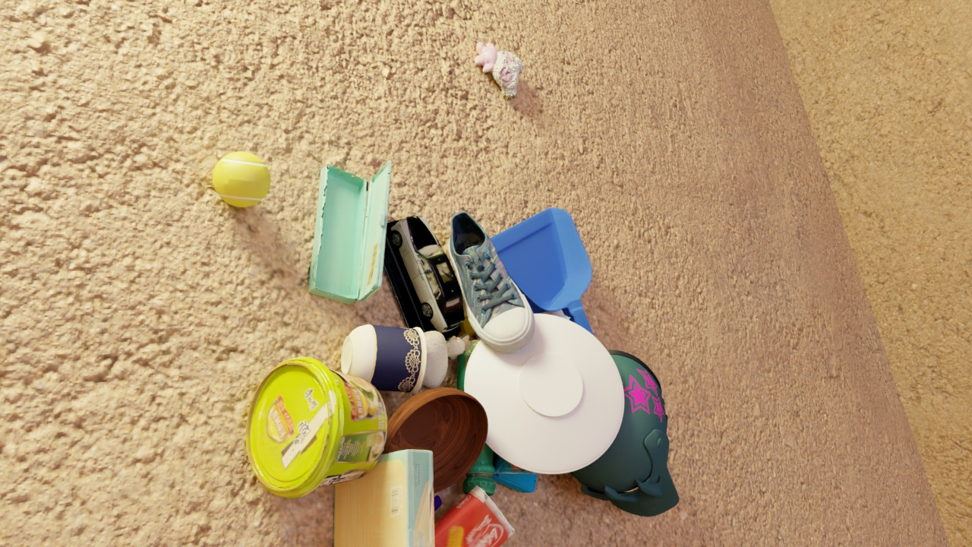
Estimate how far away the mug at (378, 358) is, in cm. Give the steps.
Endpoints: (341, 358), (425, 358)
Physical size ~ 10.7 cm
Size in pixels = 425 - 341 = 84 px
Focal length ~ 700 px
Distance = focal length * physical size / size in pixels = 700 * 10.7 / 84 = 89.2 cm
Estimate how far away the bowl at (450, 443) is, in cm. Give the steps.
Endpoints: (487, 418), (433, 485)
Physical size ~ 11.1 cm
Size in pixels = sqrt((487 - 433)**2 + (485 - 418)**2) = 86 px
Distance = focal length * physical size / size in pixels = 700 * 11.1 / 86 = 90.3 cm
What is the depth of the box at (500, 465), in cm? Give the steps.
Endpoints: (547, 312), (512, 489)
Physical size ~ 26.7 cm
Size in pixels = sqrt((547 - 512)**2 + (489 - 312)**2) = 180 px
Distance = focal length * physical size / size in pixels = 700 * 26.7 / 180 = 103.8 cm
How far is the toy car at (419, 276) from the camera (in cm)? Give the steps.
Endpoints: (402, 218), (446, 337)
Physical size ~ 17.9 cm
Size in pixels = sqrt((446 - 402)**2 + (337 - 218)**2) = 127 px
Distance = focal length * physical size / size in pixels = 700 * 17.9 / 127 = 98.7 cm
